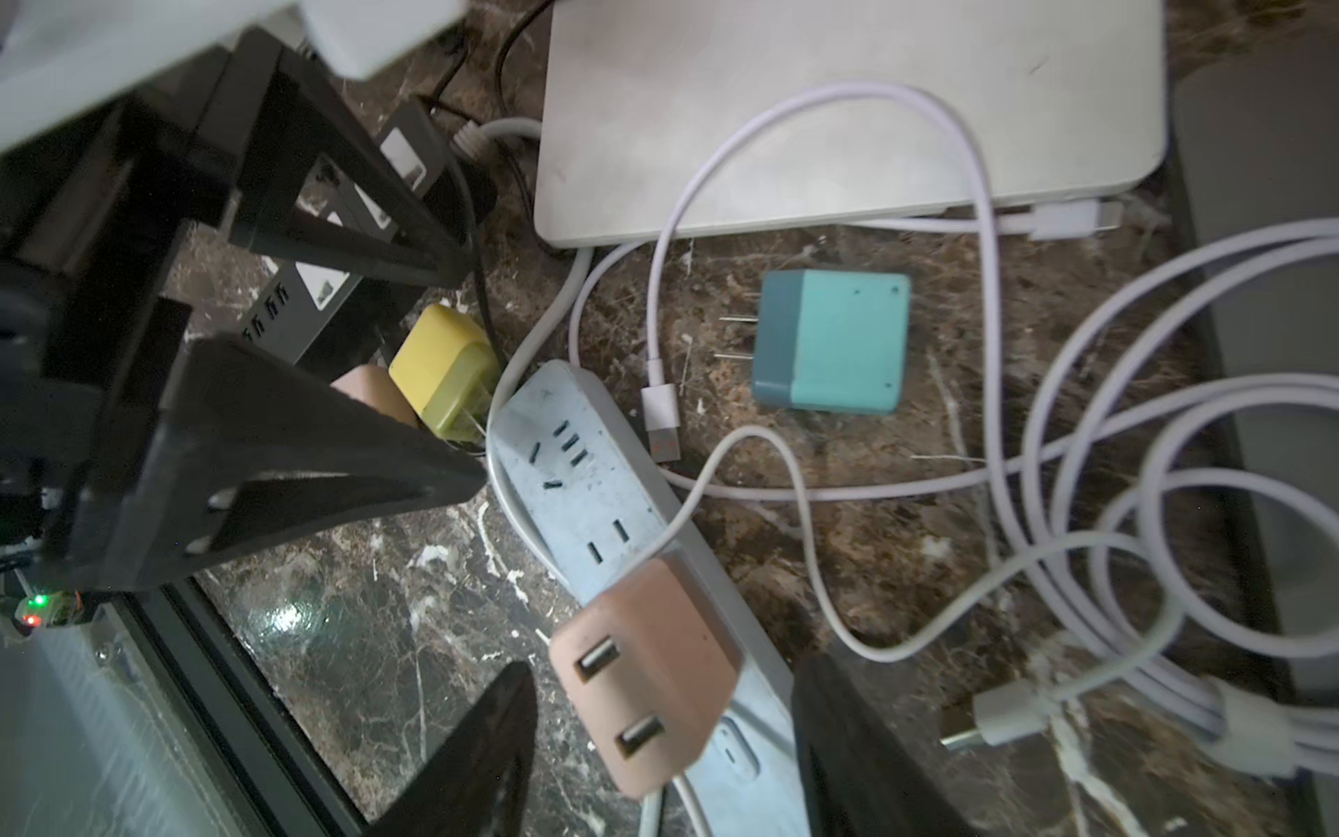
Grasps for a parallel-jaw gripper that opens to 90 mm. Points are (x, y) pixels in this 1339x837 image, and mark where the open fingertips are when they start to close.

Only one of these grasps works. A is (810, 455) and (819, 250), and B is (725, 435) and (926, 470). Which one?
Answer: A

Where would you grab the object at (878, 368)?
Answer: [[735, 346], [937, 359]]

